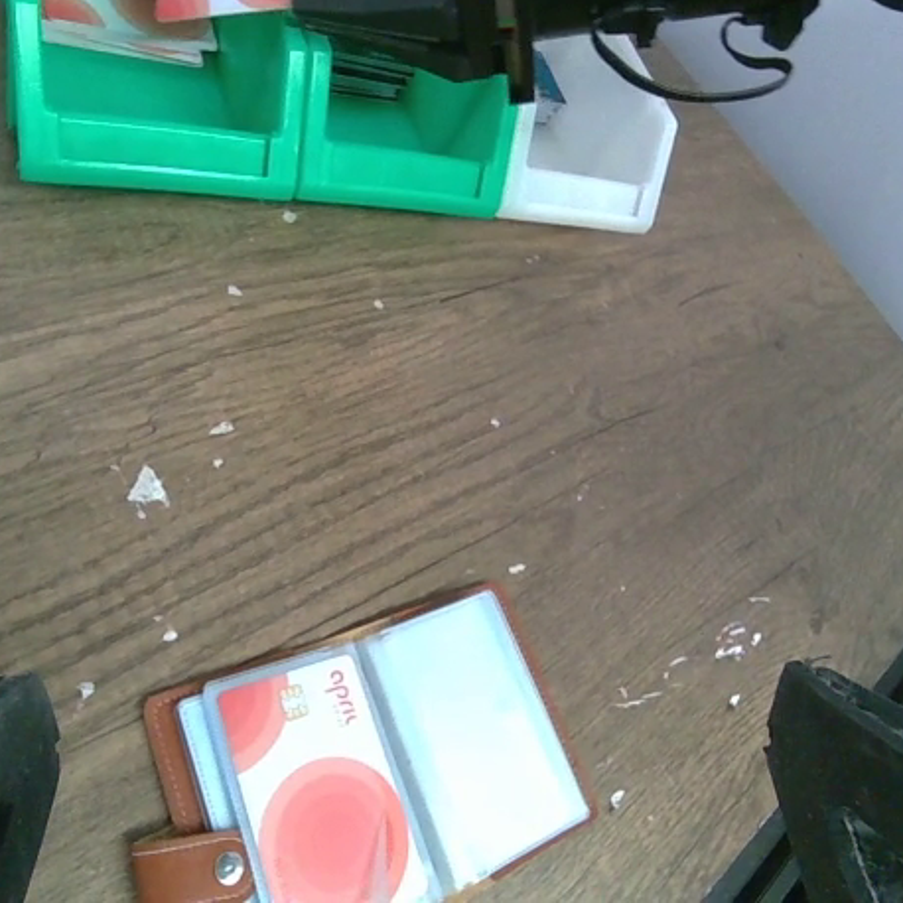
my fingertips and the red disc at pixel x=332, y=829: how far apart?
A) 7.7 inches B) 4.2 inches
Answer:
A
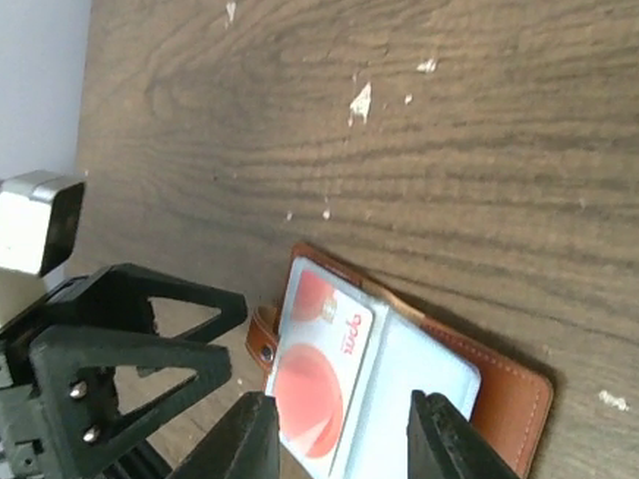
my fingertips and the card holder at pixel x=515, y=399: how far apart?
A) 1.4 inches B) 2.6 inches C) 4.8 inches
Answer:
C
